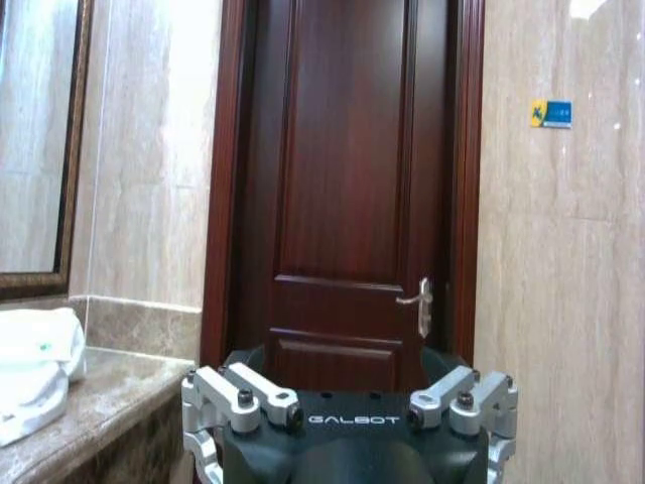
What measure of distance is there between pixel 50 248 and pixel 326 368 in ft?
3.054

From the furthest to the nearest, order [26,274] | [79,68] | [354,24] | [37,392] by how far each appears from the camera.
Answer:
[354,24]
[79,68]
[26,274]
[37,392]

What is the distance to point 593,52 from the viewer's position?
999 mm

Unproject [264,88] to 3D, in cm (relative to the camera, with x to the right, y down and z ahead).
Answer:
(-21.7, -41.0, 114.5)

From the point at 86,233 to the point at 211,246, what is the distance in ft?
1.328

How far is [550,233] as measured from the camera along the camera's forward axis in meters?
0.973

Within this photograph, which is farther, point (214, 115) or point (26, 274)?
point (214, 115)

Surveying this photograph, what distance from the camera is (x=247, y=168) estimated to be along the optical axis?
112.9cm

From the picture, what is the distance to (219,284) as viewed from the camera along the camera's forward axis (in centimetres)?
100.9

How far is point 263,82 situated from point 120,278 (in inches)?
26.51

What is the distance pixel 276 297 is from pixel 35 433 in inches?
25.39

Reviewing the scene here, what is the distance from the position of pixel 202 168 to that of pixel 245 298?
34.8 centimetres

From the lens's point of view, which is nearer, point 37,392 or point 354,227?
point 37,392

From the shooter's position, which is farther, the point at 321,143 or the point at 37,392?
the point at 321,143

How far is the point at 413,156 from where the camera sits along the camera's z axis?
1.104 meters

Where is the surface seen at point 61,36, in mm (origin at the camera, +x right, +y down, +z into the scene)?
(-881, -520, 1095)

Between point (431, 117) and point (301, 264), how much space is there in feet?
1.875

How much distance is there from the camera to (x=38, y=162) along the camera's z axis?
1.074 meters

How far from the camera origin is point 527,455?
95.9cm

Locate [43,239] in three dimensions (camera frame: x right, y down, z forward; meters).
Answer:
(-0.909, -0.015, 1.055)

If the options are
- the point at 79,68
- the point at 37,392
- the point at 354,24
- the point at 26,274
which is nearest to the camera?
the point at 37,392

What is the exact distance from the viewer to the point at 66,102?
1073 millimetres

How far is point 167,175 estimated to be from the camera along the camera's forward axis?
3.463ft
